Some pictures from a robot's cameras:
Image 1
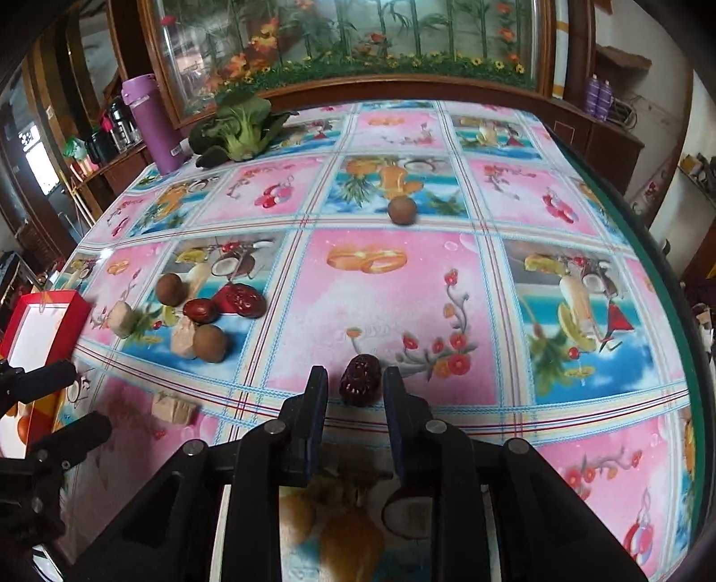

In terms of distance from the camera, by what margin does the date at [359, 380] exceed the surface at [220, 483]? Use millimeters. 61 mm.
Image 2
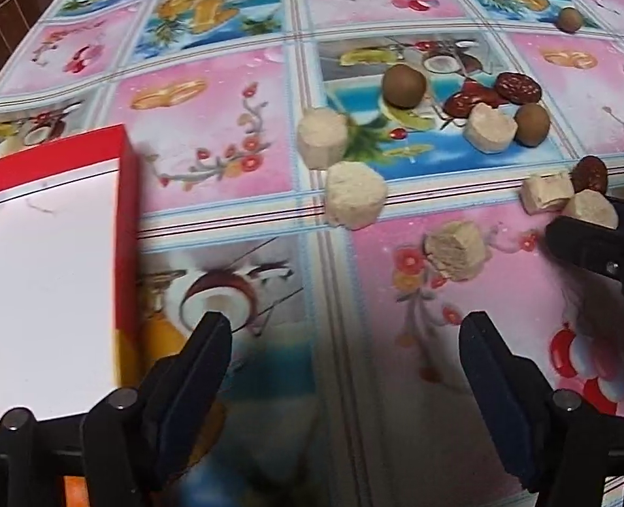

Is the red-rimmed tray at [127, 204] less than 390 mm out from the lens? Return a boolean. True
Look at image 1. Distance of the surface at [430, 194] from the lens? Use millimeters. 230 mm.
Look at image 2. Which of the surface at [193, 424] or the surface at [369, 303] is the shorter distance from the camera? The surface at [193, 424].
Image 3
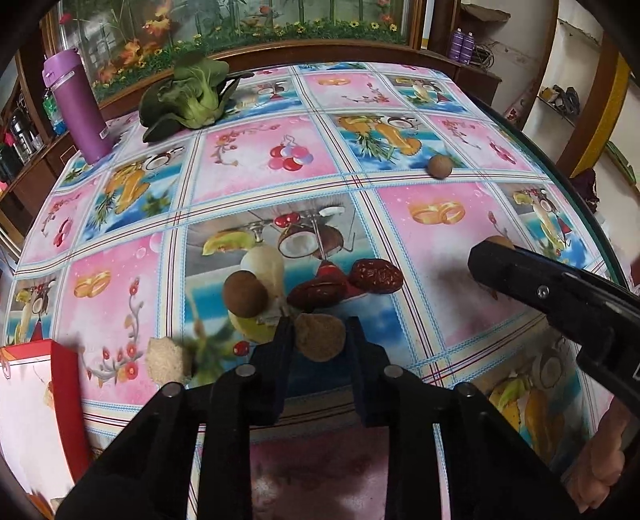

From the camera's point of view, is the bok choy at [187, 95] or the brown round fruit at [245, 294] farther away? The bok choy.
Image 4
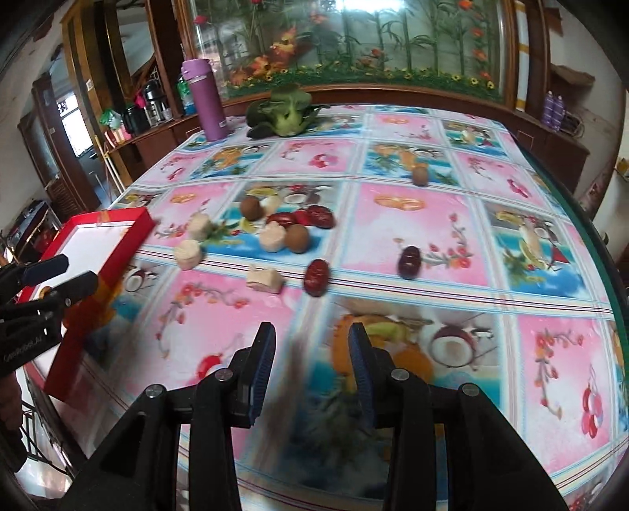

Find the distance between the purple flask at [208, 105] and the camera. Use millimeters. 429 mm.
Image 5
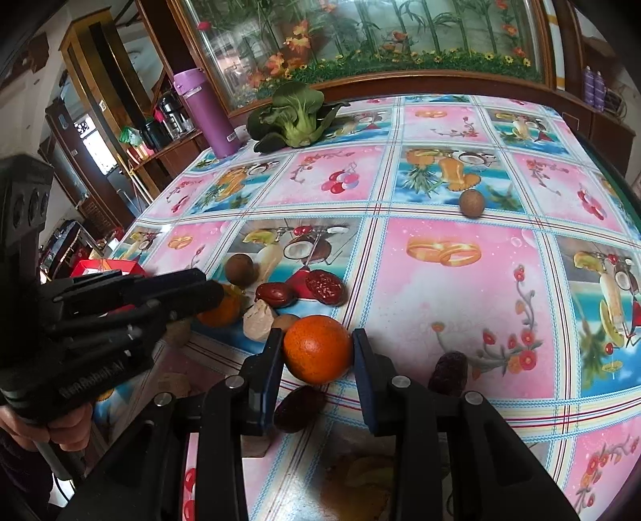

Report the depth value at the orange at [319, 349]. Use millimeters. 105 mm.
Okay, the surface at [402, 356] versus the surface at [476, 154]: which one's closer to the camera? The surface at [402, 356].
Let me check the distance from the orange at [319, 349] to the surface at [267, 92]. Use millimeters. 1415 mm.
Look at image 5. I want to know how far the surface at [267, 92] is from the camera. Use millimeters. 1067 mm.
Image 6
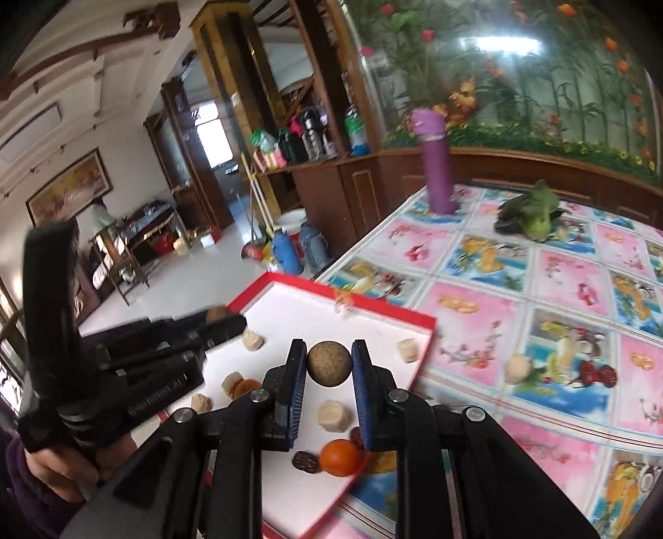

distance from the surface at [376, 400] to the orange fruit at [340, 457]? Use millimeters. 124 mm.
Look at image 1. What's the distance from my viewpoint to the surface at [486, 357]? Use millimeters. 136 mm.
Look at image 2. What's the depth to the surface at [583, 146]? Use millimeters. 188 mm.
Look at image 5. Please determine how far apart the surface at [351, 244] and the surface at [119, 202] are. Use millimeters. 3982 mm.
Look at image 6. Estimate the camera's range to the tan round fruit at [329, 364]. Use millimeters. 108 mm.
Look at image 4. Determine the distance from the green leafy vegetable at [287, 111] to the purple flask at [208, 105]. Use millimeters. 220 mm.
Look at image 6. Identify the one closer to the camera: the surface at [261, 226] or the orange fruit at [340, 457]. The orange fruit at [340, 457].
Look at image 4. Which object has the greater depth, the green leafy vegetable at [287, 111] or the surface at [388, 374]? The green leafy vegetable at [287, 111].
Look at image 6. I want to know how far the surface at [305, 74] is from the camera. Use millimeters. 4062 mm.
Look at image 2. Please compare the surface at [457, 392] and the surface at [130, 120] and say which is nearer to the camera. The surface at [457, 392].
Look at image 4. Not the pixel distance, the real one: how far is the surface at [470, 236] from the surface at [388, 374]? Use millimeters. 178 mm.
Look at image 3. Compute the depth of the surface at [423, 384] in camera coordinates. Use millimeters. 69 mm.
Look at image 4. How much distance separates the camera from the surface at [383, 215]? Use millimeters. 221 mm.
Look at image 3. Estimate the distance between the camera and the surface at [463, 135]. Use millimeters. 255 mm.
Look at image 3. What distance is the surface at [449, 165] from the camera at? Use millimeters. 179 mm.
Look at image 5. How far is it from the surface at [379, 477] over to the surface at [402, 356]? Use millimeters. 67 mm.
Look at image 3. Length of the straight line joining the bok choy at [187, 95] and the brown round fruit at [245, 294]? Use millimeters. 250 mm.
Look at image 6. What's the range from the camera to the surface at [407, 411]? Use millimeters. 70 mm.
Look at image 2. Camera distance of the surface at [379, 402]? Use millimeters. 139 mm.
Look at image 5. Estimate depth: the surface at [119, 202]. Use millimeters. 2672 mm.
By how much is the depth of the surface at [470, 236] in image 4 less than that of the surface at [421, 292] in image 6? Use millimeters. 140 mm.
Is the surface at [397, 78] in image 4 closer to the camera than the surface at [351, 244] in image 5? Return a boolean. False
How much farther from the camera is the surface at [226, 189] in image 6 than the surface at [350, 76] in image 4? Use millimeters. 2941 mm.
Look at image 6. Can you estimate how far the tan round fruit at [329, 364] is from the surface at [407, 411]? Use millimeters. 45 mm.
